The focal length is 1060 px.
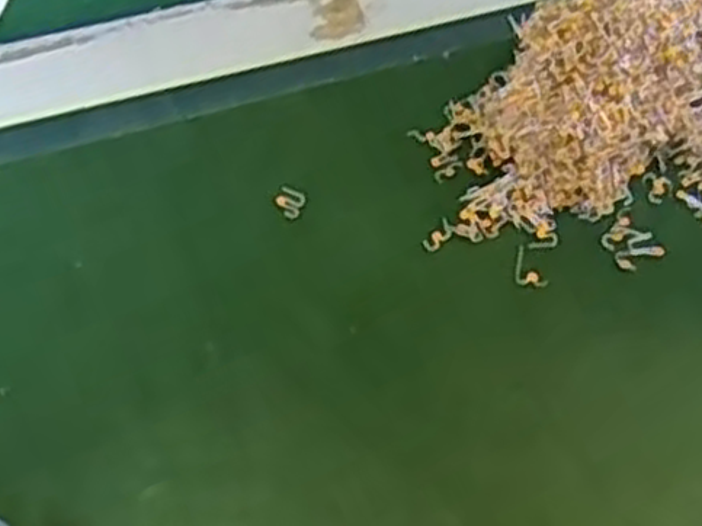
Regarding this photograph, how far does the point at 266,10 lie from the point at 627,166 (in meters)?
0.177

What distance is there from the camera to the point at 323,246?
0.398 metres

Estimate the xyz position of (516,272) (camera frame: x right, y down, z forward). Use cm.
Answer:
(6.1, 0.4, 39.2)

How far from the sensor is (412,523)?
32.9cm

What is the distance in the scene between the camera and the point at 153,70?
1.500 ft

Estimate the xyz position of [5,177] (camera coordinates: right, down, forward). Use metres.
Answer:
(-0.133, -0.032, 0.416)

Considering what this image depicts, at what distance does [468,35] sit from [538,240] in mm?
119

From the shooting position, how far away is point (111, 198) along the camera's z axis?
40.9cm

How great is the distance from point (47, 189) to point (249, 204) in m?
0.077

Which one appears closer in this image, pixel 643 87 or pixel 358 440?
pixel 358 440

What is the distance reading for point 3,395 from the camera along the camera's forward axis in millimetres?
357

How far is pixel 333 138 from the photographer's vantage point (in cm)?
43.0

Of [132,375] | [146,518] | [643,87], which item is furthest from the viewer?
[643,87]

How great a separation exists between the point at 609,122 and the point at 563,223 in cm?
4.1

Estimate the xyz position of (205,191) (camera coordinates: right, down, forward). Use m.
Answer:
(-0.055, -0.027, 0.412)

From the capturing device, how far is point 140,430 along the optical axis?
1.150 feet

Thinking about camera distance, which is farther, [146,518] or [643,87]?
[643,87]

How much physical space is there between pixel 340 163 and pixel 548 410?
0.133 metres

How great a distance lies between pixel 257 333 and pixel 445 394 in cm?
7.0

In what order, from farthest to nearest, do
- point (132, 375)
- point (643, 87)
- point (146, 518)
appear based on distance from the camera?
point (643, 87) → point (132, 375) → point (146, 518)

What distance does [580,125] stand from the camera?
395mm

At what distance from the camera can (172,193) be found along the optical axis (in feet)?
1.348

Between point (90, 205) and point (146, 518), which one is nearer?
point (146, 518)
